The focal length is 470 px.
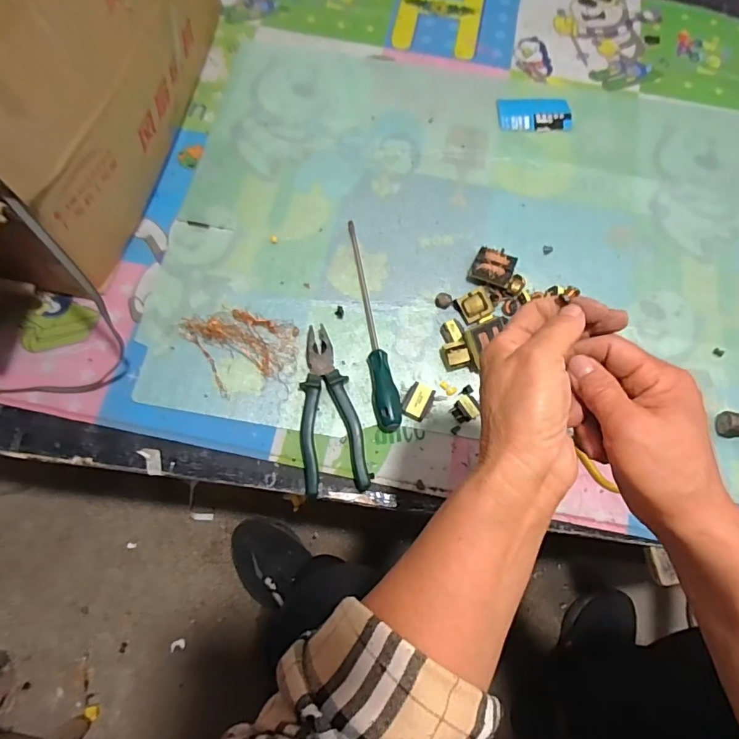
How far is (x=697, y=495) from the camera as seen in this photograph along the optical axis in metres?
0.25

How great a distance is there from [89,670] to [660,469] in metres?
0.83

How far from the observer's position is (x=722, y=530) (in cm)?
24.8

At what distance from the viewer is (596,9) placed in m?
0.77

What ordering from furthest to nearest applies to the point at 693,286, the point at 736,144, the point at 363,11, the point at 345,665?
the point at 363,11 > the point at 736,144 > the point at 693,286 > the point at 345,665

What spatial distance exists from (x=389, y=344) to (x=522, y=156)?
357mm

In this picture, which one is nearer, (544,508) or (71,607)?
(544,508)

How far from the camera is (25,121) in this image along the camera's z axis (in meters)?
0.39

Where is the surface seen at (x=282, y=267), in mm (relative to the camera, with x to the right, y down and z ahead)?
(-115, -134, 612)

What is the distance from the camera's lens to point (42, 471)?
0.80 m

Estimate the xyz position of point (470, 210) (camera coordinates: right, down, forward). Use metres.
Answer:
(0.141, -0.221, 0.648)

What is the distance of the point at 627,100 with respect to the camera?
70.4 centimetres

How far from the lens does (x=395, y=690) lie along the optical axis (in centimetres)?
24.0

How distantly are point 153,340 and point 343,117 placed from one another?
0.43 metres

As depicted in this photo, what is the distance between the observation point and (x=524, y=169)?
67.3 centimetres

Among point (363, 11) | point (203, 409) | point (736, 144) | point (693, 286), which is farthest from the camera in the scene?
point (363, 11)

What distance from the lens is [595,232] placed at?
638 millimetres

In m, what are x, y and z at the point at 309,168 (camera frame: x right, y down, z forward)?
(-0.086, -0.287, 0.664)

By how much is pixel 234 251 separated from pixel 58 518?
1.811 feet

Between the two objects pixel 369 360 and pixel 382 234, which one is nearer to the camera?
pixel 369 360

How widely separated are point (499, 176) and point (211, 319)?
1.469 ft

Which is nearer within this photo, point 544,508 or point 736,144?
point 544,508

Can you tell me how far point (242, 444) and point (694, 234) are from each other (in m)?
0.67
